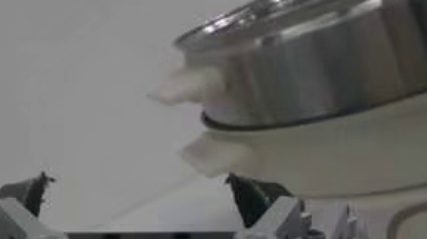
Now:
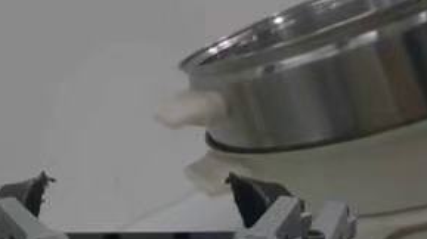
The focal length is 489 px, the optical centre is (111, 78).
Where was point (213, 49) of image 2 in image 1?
[209, 27]
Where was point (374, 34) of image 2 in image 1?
[378, 0]
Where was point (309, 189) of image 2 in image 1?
[311, 168]
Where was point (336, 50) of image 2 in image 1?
[337, 19]
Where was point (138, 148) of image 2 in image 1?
[131, 138]
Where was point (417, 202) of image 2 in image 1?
[425, 178]
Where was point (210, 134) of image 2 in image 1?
[207, 114]
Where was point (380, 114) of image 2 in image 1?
[386, 85]
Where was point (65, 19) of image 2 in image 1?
[56, 6]
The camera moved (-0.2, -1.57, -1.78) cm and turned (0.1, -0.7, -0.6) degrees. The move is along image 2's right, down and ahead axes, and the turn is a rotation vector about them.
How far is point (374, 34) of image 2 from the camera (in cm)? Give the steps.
Same point in image 1: (378, 0)
Lens distortion: small
Corrected for the turn = (378, 0) rotated by (-0.1, 0.7, 0.6) degrees = (387, 3)
Shift in y = 3 − 34 = -31 px
Pixels from centre = 3 − 78 = -75 px
Depth = (focal length × move down − pixels from centre × move ahead) ÷ shift = (489 × (-1.57) − (-75) × (-1.78)) ÷ (-31) = (-767.73 − 133.5) ÷ (-31) = -901.23 ÷ (-31) = 29.1 cm
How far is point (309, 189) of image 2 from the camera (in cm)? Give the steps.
Same point in image 1: (311, 168)
Lens distortion: small
Corrected for the turn = (311, 168) rotated by (-0.1, 0.7, 0.6) degrees = (317, 171)
Shift in y = 171 − 189 = -18 px
Pixels from centre = 171 − 78 = 93 px
Depth = (focal length × move down − pixels from centre × move ahead) ÷ shift = (489 × (-1.57) − 93 × (-1.78)) ÷ (-18) = (-767.73 − (-165.54)) ÷ (-18) = -602.19 ÷ (-18) = 33.5 cm
